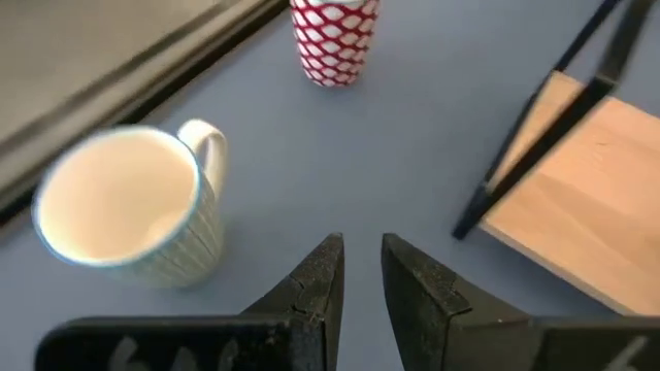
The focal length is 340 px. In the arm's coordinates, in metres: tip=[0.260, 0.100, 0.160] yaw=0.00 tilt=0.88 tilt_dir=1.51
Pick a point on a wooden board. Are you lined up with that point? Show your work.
Wooden board: pixel (575, 217)
Where the gripper would land if lowered straight down: (332, 324)
Offset right in the picture ≈ 0.183 m
Offset up in the picture ≈ 0.069 m
Picture right, in the arm's axes = (cos(yaw), sin(yaw)) = (cos(0.00), sin(0.00)) = (1.000, 0.000)
Picture up, in the arm's axes = (-sin(yaw), cos(yaw)) = (0.000, 1.000)
Move = offset right * picture right + offset up * picture up = 0.183 * (1.000, 0.000) + 0.069 * (0.000, 1.000) = (0.183, 0.069) m
New position = tip + move = (0.260, 0.100) + (0.183, 0.069) = (0.443, 0.169) m
Length of the move = sqrt(0.183^2 + 0.069^2) = 0.196 m
Lined up (within 0.02 m)? 0.196 >= 0.02, so no
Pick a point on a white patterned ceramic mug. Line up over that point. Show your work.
White patterned ceramic mug: pixel (127, 221)
Where the gripper would land if lowered straight down: (332, 324)
Offset right in the picture ≈ -0.149 m
Offset up in the picture ≈ 0.061 m
Picture right, in the arm's axes = (cos(yaw), sin(yaw)) = (cos(0.00), sin(0.00)) = (1.000, 0.000)
Picture up, in the arm's axes = (-sin(yaw), cos(yaw)) = (0.000, 1.000)
Move = offset right * picture right + offset up * picture up = -0.149 * (1.000, 0.000) + 0.061 * (0.000, 1.000) = (-0.149, 0.061) m
New position = tip + move = (0.260, 0.100) + (-0.149, 0.061) = (0.111, 0.161) m
Length of the move = sqrt((-0.149)^2 + 0.061^2) = 0.161 m
Lined up already (within 0.02 m)? 0.161 >= 0.02, so no
